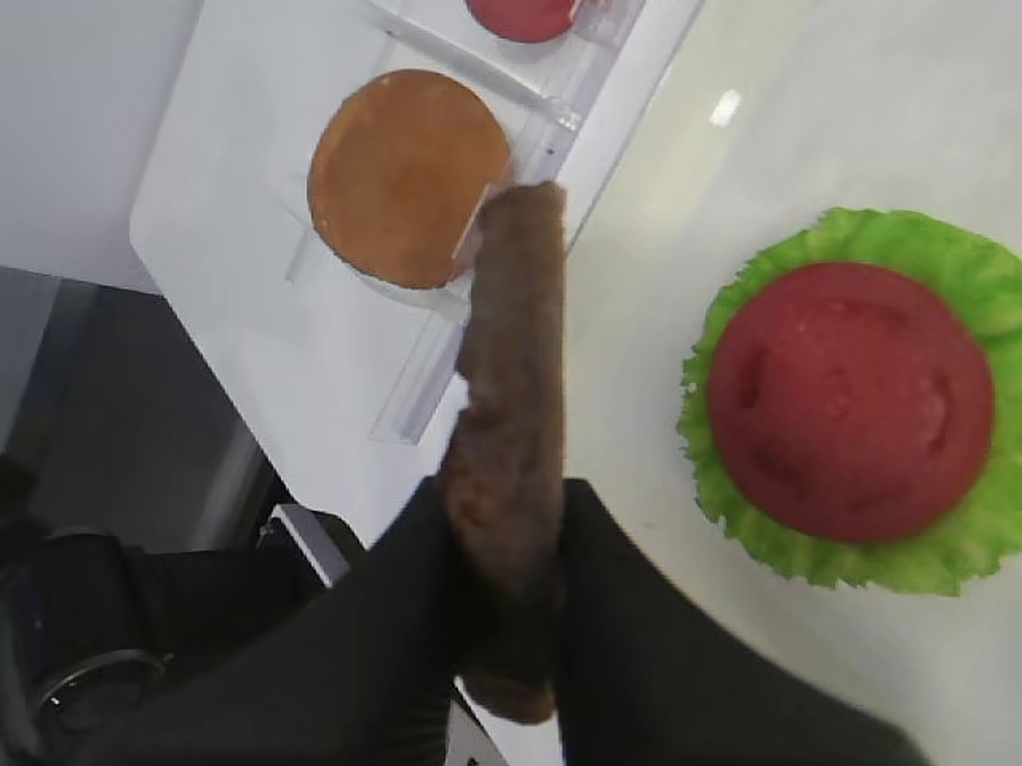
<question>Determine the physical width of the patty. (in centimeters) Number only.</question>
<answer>1.6</answer>
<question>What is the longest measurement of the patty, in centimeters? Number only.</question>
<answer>7.5</answer>
